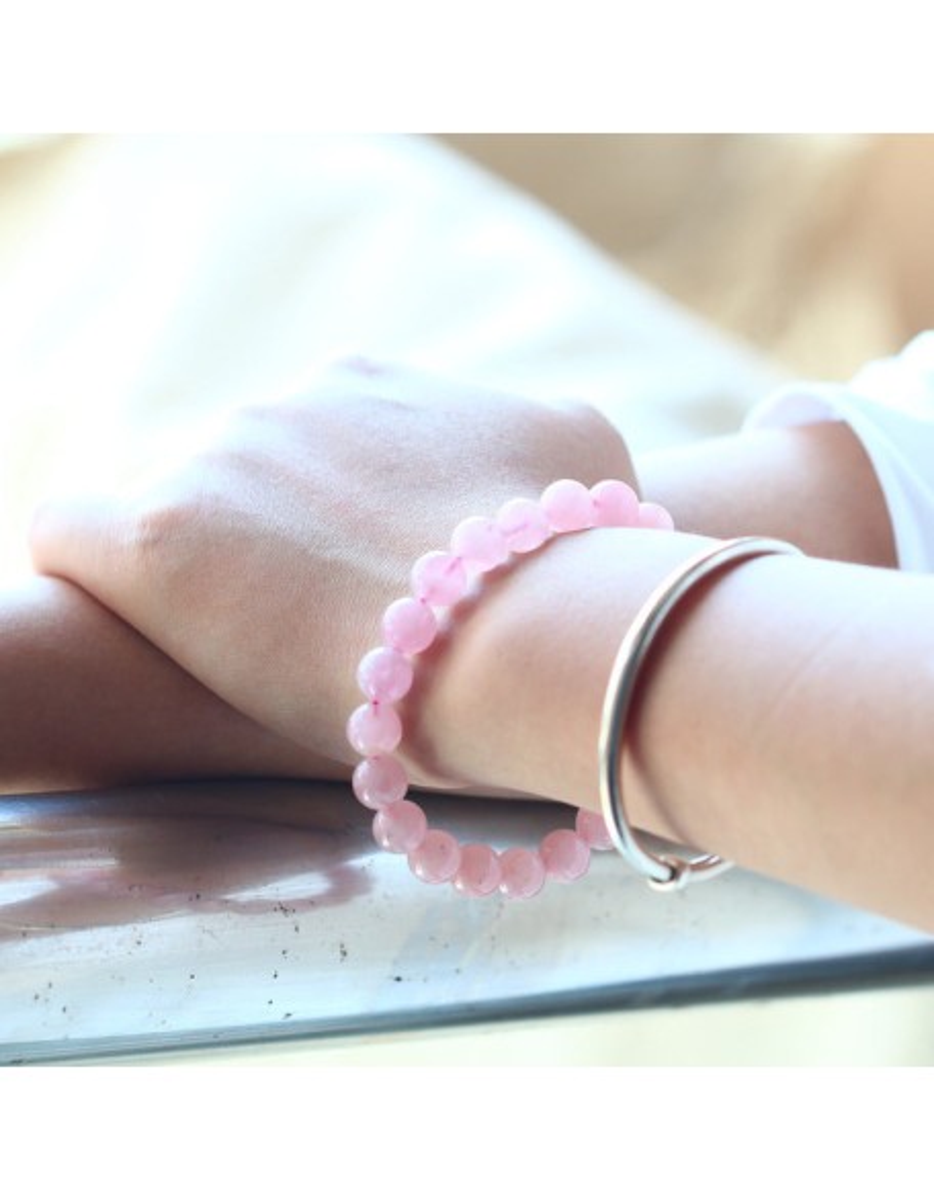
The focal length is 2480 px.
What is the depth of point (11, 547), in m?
0.646
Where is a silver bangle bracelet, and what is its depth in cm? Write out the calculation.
Position in the image: (623, 701)
Edge pixels: (631, 865), (693, 558)
Size in the image = √((693 - 631)² + (865 - 558)²) = 313 px
Actual size ≈ 5.2 cm
Distance from the camera = focal length × actual size / size in the image = 2480 × 5.2 / 313 = 41.2 cm
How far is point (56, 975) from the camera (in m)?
0.448
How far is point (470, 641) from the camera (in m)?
0.444
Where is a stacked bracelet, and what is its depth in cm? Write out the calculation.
Position in the image: (420, 635)
Edge pixels: (465, 893), (572, 480)
Size in the image = √((572 - 465)² + (893 - 480)²) = 427 px
Actual size ≈ 7.8 cm
Distance from the camera = focal length × actual size / size in the image = 2480 × 7.8 / 427 = 45.3 cm
